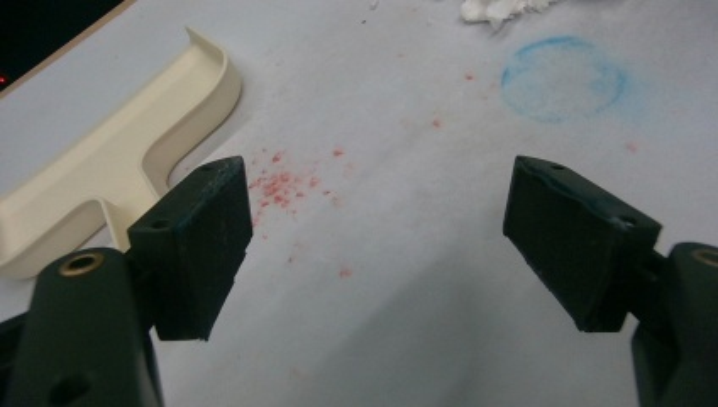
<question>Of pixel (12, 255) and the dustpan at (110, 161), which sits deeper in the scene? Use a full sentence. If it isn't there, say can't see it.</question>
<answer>Of the two, pixel (12, 255) and the dustpan at (110, 161), the farther is the dustpan at (110, 161).</answer>
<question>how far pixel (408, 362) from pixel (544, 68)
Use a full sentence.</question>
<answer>The real-world distance between pixel (408, 362) and pixel (544, 68) is approximately 13 centimetres.</answer>
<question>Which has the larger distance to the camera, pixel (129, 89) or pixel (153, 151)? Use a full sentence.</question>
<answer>Of the pair pixel (129, 89) and pixel (153, 151), the one farther out is pixel (129, 89).</answer>
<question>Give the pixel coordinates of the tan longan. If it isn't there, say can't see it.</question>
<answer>can't see it</answer>
